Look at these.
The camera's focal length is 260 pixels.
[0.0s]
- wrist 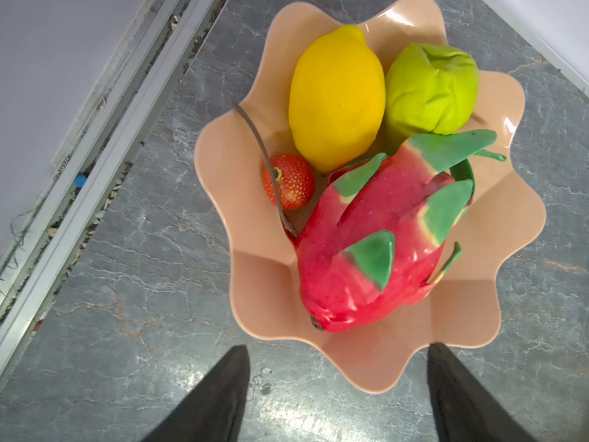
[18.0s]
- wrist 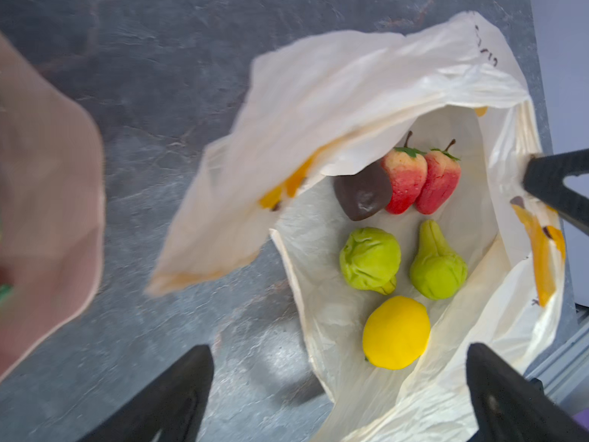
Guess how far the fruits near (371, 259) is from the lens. 10.1 inches
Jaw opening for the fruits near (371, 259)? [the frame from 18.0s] 2.4 inches
